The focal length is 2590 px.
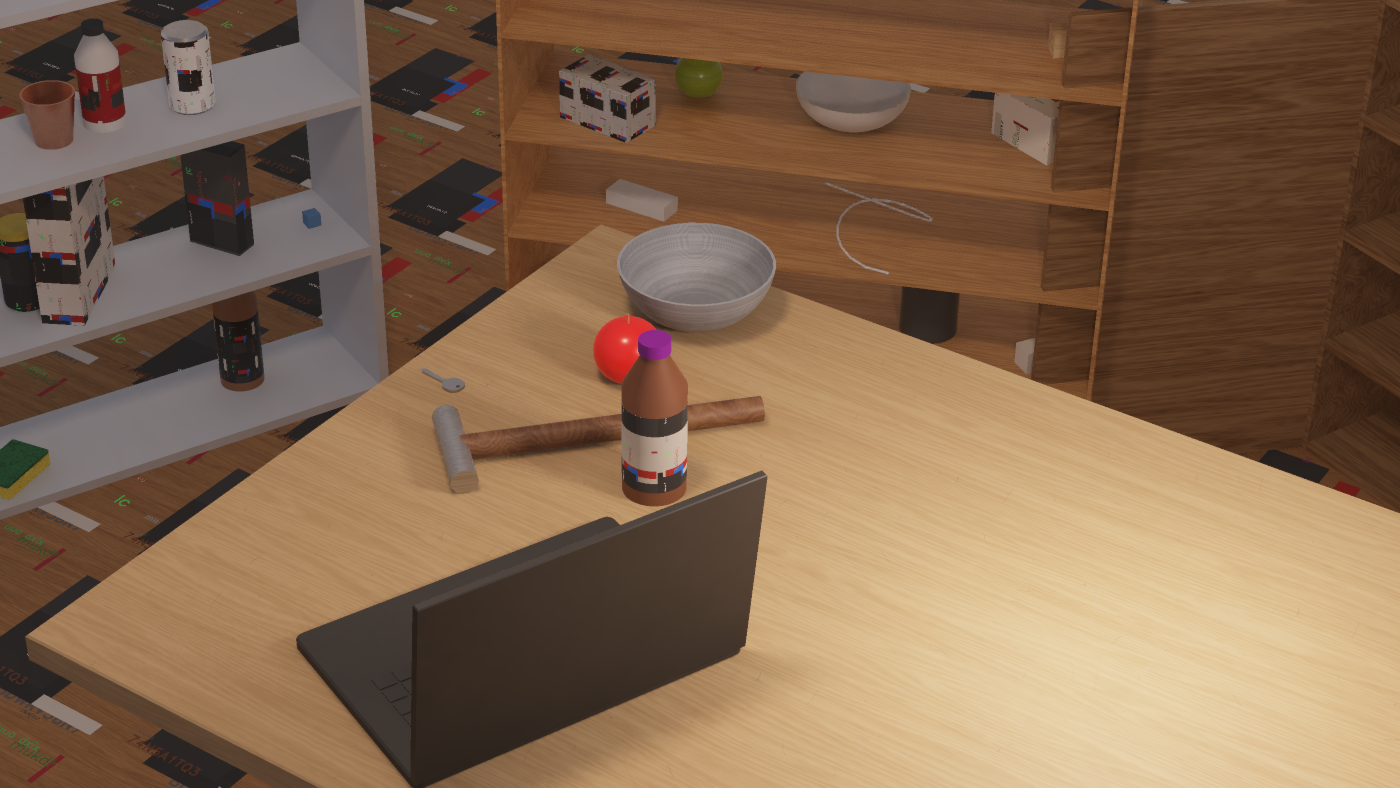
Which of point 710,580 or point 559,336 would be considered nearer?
point 710,580

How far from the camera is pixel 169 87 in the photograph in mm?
3700

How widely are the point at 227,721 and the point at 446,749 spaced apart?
0.205 metres

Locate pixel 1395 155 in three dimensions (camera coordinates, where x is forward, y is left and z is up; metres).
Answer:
(3.730, -1.001, 0.343)

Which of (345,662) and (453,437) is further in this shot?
(453,437)

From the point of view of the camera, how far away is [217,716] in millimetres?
2154

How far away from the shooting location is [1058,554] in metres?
2.350

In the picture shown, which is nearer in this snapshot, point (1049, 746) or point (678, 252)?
point (1049, 746)

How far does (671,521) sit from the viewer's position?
206.1 centimetres

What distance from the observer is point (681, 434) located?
2371 millimetres

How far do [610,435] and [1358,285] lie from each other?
5.713 ft

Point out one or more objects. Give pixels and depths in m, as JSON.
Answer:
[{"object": "bowl", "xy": [696, 275], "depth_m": 2.712}, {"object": "laptop", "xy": [546, 633], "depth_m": 2.055}]

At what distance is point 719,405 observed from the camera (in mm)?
2494

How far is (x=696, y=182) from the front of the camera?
396.2cm

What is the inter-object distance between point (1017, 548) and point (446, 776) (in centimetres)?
58.4

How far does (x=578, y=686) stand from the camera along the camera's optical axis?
2122 millimetres

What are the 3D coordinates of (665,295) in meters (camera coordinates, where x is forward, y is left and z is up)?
(2.693, 0.036, 0.102)

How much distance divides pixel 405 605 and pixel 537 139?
1.572 meters
